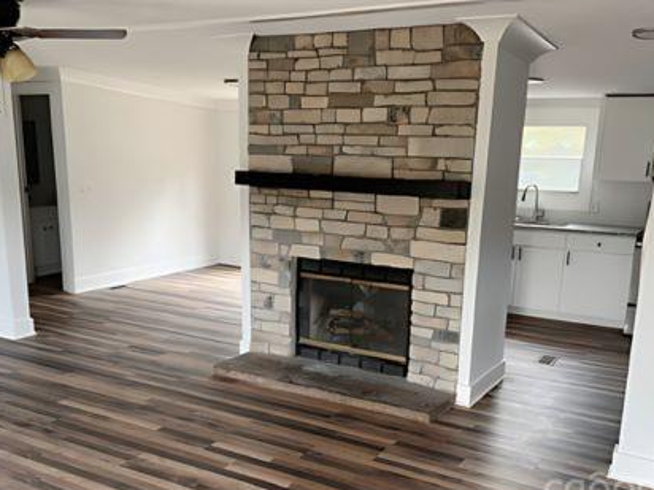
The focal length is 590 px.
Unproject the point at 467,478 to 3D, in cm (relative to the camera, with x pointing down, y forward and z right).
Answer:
(113, 282, 68)

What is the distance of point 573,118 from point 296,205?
371 cm

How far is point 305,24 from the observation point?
3.55 metres

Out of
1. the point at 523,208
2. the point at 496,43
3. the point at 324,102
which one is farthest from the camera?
the point at 523,208

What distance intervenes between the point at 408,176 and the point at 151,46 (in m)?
2.11

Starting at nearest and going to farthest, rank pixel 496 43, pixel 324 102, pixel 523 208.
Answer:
pixel 496 43, pixel 324 102, pixel 523 208

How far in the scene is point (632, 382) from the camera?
2772mm

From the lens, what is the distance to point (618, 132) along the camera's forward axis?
567 cm

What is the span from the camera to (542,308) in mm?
5800

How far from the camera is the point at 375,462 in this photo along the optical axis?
9.69 ft

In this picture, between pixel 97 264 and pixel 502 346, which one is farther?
pixel 97 264

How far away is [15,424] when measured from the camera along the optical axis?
130 inches

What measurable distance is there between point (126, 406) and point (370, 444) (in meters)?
1.50

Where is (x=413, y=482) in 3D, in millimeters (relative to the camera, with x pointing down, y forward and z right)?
(1126, 2768, 409)

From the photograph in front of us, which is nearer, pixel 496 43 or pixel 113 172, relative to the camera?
pixel 496 43

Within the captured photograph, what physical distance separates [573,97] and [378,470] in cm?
476

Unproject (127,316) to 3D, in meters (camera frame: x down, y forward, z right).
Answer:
(0.67, 5.51, -1.86)

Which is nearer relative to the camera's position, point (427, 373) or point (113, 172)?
point (427, 373)

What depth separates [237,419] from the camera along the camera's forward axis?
11.1ft

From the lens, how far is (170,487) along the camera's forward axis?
268cm

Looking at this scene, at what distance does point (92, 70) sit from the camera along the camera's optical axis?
18.9ft

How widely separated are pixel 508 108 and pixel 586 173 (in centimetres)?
314

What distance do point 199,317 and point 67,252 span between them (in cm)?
187
